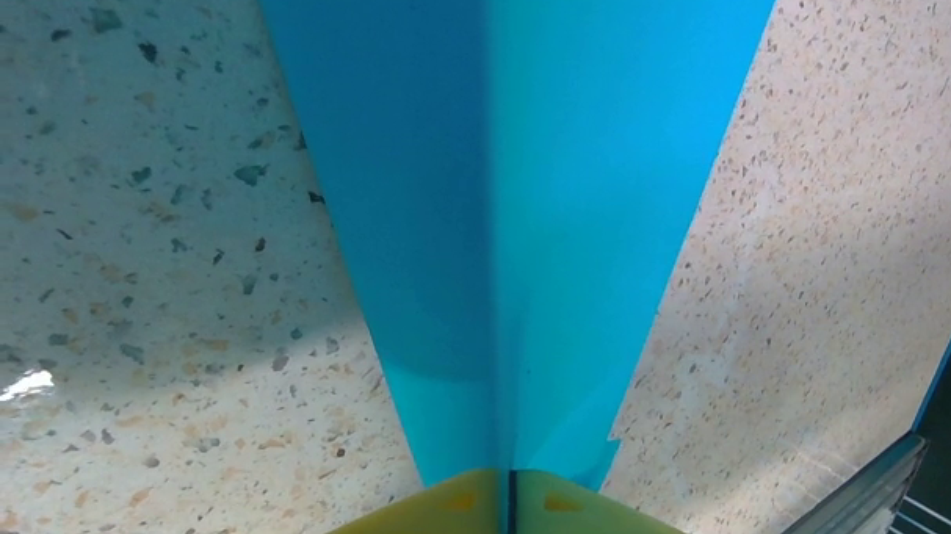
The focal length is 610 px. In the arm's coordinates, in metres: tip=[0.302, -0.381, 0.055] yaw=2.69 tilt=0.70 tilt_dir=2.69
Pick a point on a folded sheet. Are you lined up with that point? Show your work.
Folded sheet: pixel (517, 182)
Where the gripper would land, going straight down: (371, 370)
Offset right in the image: about 0.037 m
Offset up in the image: about 0.031 m
Image right, in the arm's axes = (cos(yaw), sin(yaw)) = (cos(2.69), sin(2.69)) = (-0.900, 0.436)
Image up, in the arm's axes = (-sin(yaw), cos(yaw)) = (-0.436, -0.900)
Move = offset right * image right + offset up * image up = 0.037 * (-0.900, 0.436) + 0.031 * (-0.436, -0.900) = (-0.047, -0.012) m
Target = tip + move = (0.302, -0.381) + (-0.047, -0.012) = (0.255, -0.393) m
Length of the move = sqrt((-0.047)^2 + (-0.012)^2) = 0.049 m
Lined up (within 0.02 m)? 0.049 >= 0.02, so no
